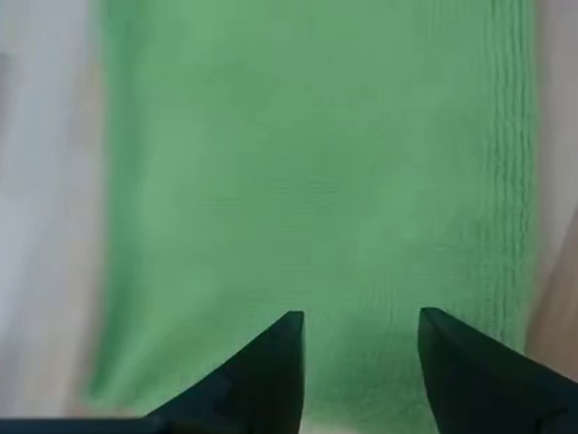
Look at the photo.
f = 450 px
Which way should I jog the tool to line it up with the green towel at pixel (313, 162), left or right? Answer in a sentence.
The green towel at pixel (313, 162) lies to the gripper's left.

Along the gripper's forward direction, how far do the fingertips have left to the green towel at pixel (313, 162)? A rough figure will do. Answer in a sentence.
The fingertips would come level with the green towel at pixel (313, 162) after a forward move of 2 inches.

